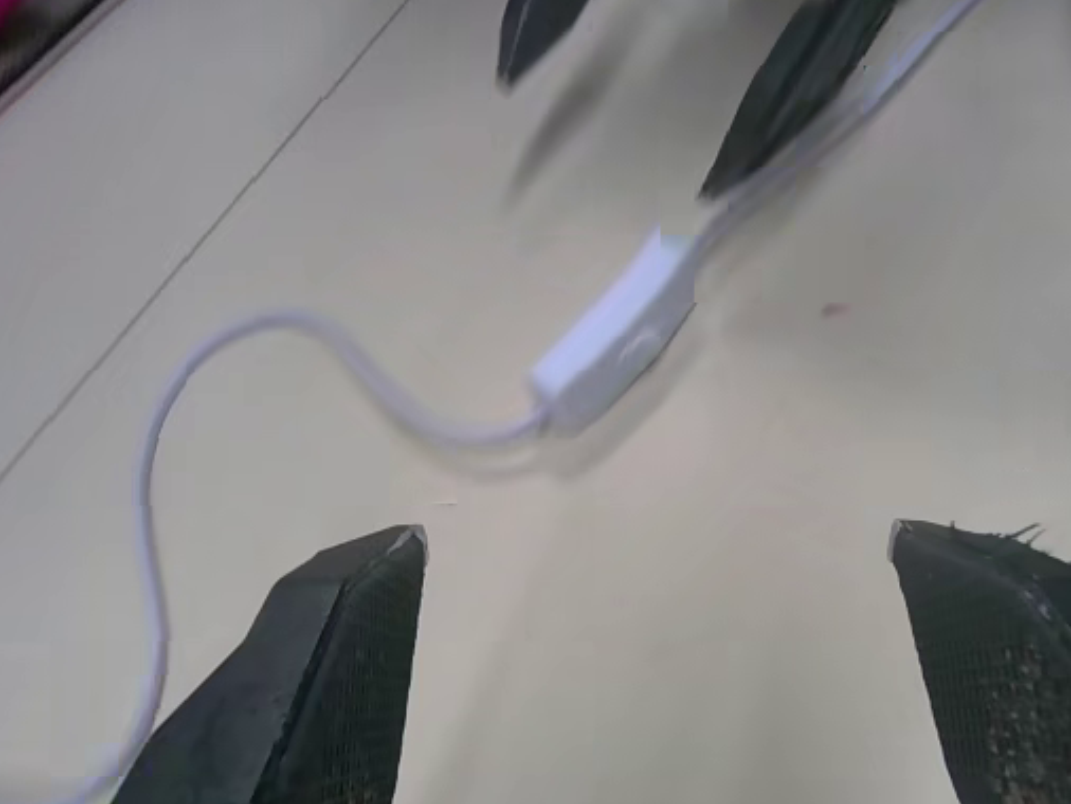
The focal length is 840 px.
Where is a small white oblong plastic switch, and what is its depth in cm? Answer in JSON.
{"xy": [627, 329], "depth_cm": 22.5}
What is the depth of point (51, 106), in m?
0.42
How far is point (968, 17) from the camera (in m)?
0.29
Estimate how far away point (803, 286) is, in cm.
25.5
